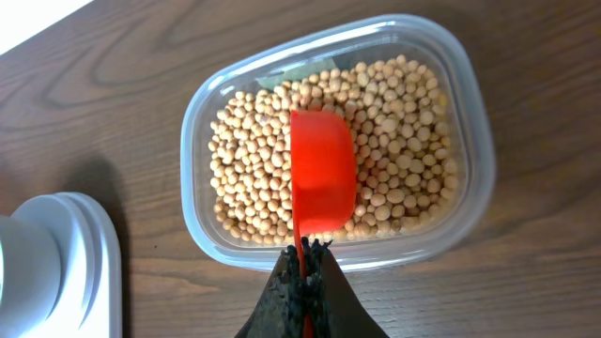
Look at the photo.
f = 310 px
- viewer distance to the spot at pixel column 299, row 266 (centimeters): 9
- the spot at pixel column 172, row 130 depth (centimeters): 29
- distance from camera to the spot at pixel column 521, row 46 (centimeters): 19
